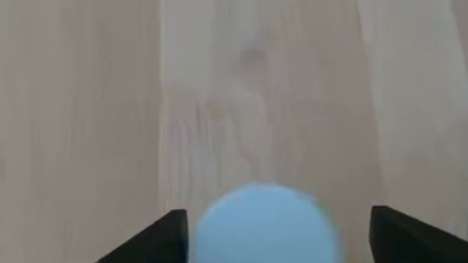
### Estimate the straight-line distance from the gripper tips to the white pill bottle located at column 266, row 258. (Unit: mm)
Distance is 20 mm.

